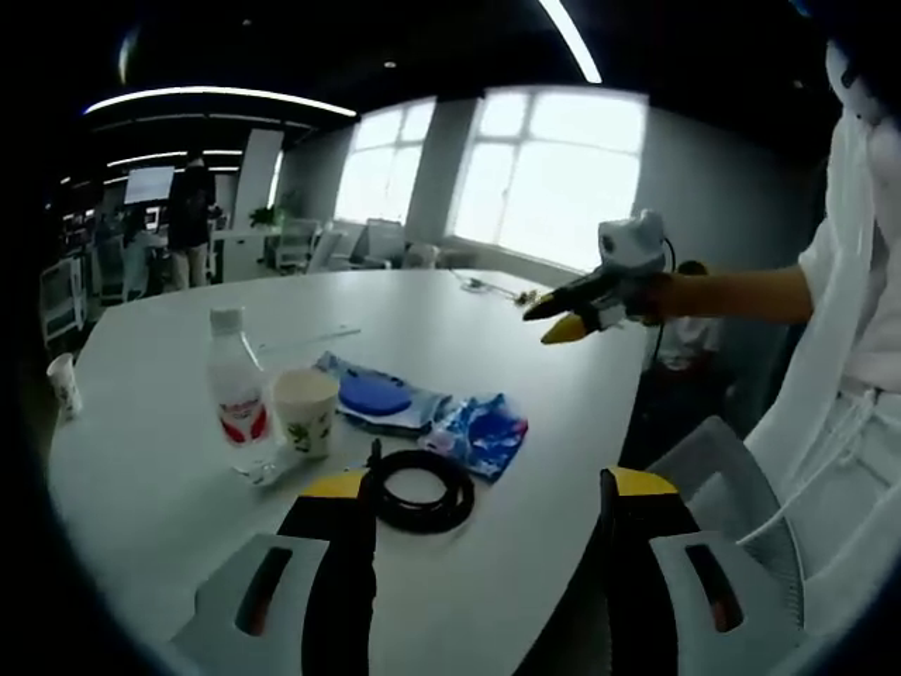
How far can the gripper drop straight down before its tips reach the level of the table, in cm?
15.8 centimeters
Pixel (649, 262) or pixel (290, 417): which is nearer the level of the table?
pixel (290, 417)
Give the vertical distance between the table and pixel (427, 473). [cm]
0.0 centimeters
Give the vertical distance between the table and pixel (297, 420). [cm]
5.9 centimeters
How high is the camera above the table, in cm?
24.9 centimeters
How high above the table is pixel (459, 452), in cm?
2.5 centimeters
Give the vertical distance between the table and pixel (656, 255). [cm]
28.3 centimeters
